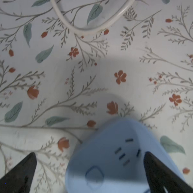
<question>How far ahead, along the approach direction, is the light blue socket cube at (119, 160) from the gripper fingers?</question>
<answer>~0.5 cm</answer>
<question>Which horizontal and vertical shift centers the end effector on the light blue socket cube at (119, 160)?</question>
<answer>right by 2.9 cm and down by 0.9 cm</answer>
